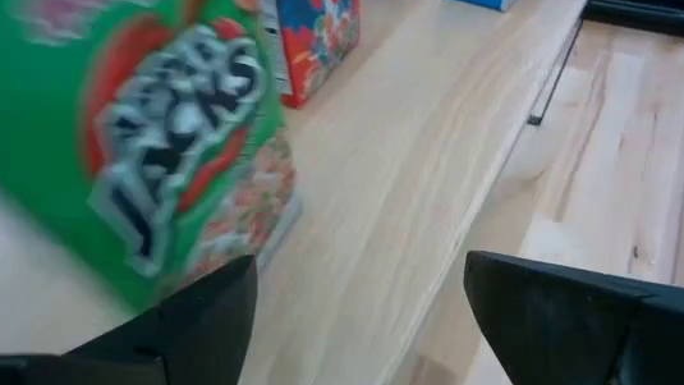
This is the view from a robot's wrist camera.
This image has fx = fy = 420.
[request] How distant is the green box at (x=132, y=134) from the shelf at (x=419, y=210)?
[reply] 4.3 inches
[request] Is the green box at (x=132, y=134) nearer to the point the photo was taken from than the shelf at (x=419, y=210)? (yes/no)
[reply] yes
[request] How much farther from the viewer is the spot at (x=279, y=293) than the spot at (x=221, y=308)?
[reply] 2.5 inches
[request] From the camera's point of view, is the spot at (x=382, y=298) or the spot at (x=217, y=372) farther away?
[reply] the spot at (x=382, y=298)
[request] Between the spot at (x=357, y=124) and the spot at (x=131, y=50), which is further from where the shot was taken?
[reply] the spot at (x=357, y=124)
[request] Measure the spot at (x=131, y=50) to the spot at (x=382, y=298), straight line.
[reply] 4.1 inches
